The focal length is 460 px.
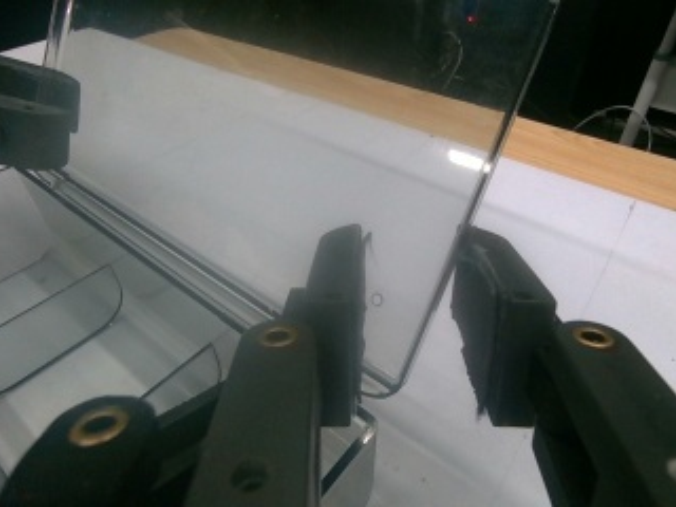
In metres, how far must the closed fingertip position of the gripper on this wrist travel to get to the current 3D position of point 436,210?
0.025

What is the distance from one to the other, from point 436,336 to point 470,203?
0.093 metres

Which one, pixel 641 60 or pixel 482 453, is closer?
pixel 482 453

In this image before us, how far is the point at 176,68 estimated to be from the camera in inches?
6.13

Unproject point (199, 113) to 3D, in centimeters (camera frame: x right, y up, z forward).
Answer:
(-4.2, 4.4, 14.6)

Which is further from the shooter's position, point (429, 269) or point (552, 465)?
point (429, 269)

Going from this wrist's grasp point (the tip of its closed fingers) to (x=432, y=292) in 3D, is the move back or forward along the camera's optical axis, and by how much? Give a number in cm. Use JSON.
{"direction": "back", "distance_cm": 2.0}

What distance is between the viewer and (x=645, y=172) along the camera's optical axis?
278mm

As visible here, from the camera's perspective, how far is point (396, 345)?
0.308 ft

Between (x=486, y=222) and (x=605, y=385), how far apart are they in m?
0.170

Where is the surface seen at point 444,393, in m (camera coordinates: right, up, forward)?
(0.036, -0.047, 0.153)

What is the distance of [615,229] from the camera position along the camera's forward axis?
21.0cm

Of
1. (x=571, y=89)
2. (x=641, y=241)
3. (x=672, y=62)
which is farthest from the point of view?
(x=571, y=89)

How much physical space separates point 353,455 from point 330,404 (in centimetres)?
2.4

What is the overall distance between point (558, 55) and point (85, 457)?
163.6 cm

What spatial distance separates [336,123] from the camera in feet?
0.348

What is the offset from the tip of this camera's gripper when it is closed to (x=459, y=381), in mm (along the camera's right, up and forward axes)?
(25, -38, 44)

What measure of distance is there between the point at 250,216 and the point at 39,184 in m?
0.105

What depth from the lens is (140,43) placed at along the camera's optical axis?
6.68 inches

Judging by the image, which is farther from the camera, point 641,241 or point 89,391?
point 641,241

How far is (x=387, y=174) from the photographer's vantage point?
0.097 m

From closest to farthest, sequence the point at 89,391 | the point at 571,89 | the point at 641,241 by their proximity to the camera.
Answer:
the point at 89,391
the point at 641,241
the point at 571,89

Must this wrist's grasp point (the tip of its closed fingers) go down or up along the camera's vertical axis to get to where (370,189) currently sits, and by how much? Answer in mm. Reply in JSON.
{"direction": "up", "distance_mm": 20}

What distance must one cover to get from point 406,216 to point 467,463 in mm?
85

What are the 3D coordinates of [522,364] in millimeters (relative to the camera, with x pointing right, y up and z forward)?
(30, -18, 73)

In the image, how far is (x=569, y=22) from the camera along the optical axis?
130.6 centimetres

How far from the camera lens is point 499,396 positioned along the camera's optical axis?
75 mm
